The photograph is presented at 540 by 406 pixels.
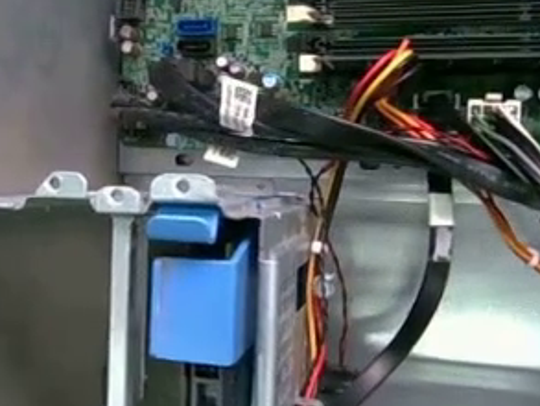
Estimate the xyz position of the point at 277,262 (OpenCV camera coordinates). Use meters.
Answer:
(0.001, 0.016, 0.197)

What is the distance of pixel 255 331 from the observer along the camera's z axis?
0.203 m

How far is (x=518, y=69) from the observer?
293mm

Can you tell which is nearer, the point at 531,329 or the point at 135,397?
the point at 135,397

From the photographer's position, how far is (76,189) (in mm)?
189

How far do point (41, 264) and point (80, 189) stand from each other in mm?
96

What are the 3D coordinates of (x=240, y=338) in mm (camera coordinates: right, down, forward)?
(-8, 35, 192)

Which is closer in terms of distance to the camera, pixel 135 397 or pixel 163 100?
pixel 135 397

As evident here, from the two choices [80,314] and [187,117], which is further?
[80,314]

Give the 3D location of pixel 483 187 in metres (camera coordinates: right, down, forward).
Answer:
(0.070, -0.005, 0.255)

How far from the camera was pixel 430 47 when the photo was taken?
0.982ft

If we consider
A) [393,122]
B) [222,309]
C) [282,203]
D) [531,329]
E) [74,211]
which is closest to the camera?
[222,309]

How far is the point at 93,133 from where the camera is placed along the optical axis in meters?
0.310

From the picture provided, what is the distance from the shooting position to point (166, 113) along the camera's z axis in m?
0.275

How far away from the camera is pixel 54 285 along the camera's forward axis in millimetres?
285

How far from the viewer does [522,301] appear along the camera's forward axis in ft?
1.061

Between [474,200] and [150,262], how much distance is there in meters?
0.179

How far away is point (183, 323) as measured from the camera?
0.610 ft

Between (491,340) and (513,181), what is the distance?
0.098 meters

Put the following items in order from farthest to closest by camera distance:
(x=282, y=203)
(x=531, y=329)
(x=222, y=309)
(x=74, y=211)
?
(x=531, y=329), (x=74, y=211), (x=282, y=203), (x=222, y=309)

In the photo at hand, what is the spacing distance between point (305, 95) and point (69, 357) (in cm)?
14.9

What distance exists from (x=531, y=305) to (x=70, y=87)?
211 mm

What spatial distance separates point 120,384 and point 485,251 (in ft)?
0.614
